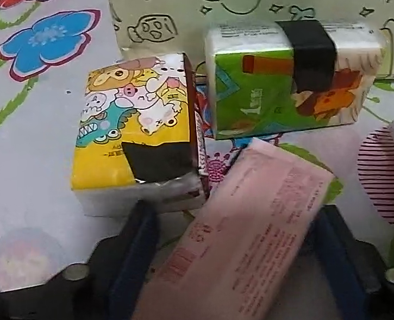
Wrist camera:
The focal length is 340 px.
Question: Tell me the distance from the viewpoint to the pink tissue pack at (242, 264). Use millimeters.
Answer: 108 mm

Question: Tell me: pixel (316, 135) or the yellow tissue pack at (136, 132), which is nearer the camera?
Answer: the yellow tissue pack at (136, 132)

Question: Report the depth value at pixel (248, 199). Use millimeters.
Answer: 123 mm

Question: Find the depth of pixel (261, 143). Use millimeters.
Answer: 143 mm

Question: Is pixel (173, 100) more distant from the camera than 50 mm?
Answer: yes

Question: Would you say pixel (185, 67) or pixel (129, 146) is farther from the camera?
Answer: pixel (185, 67)

